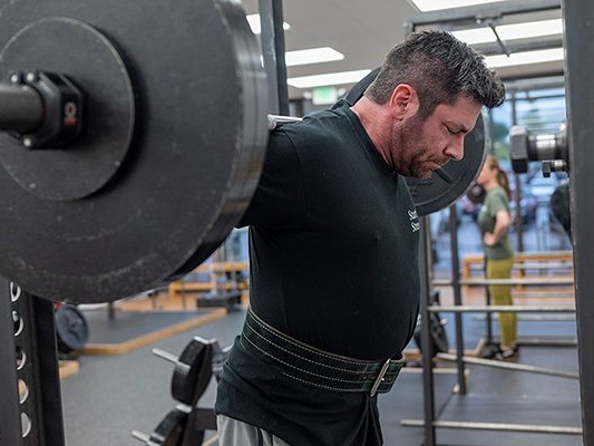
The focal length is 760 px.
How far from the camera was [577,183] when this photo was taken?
0.82 meters

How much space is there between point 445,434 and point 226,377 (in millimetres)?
2799

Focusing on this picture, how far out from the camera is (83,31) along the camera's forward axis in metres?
0.74

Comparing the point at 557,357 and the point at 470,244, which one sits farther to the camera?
the point at 470,244

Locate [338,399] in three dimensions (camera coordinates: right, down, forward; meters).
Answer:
(0.07, 0.28, 1.21)

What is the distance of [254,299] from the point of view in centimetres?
120

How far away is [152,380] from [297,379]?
435cm

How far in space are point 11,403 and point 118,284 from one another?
467 mm

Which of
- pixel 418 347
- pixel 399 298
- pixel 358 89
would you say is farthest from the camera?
pixel 418 347

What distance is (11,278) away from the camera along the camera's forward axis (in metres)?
0.80

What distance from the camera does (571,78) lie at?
0.82 meters

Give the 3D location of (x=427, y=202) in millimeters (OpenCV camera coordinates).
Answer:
(285, -45, 1656)

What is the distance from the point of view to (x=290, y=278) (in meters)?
1.12

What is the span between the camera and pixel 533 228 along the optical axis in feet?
39.7

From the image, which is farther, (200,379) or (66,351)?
(66,351)

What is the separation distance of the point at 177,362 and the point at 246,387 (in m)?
1.72

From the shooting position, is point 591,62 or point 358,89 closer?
point 591,62

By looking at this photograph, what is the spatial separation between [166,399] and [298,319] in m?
3.88

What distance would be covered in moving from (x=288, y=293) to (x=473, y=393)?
12.2ft

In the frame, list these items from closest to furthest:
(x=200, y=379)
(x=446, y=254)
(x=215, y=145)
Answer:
1. (x=215, y=145)
2. (x=200, y=379)
3. (x=446, y=254)

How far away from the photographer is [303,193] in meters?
1.03

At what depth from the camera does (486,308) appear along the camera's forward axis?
3.36m

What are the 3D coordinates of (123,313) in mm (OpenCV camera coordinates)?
(-1910, 998, 8346)
